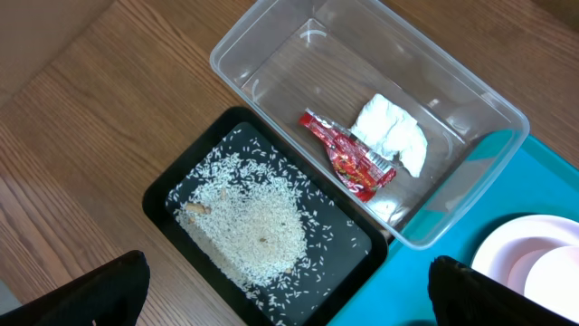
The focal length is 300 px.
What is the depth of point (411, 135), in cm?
36.8
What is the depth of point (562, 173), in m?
0.378
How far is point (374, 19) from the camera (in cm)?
34.7
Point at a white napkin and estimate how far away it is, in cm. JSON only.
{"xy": [384, 128], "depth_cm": 37.2}
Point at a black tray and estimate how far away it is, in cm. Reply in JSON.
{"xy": [353, 266], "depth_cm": 38.3}
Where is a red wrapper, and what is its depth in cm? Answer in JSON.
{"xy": [366, 172], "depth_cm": 36.2}
